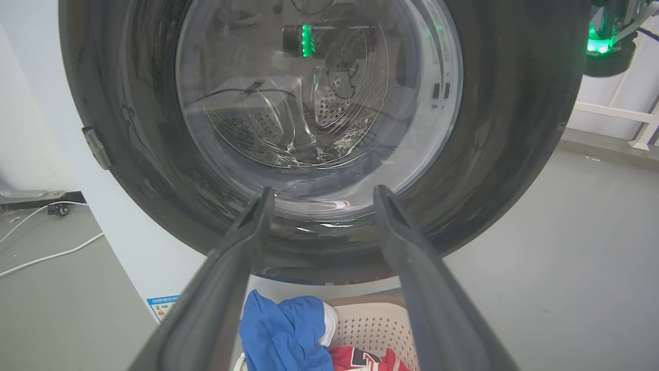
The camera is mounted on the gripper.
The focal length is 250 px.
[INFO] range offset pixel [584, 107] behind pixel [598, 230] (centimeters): 53.2
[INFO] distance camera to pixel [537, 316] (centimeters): 58.1
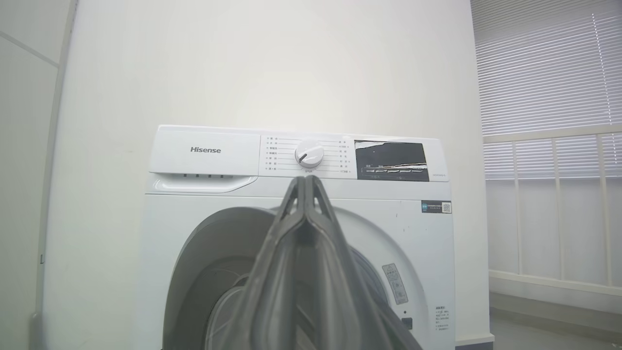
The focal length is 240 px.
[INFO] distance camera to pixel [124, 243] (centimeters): 94.7
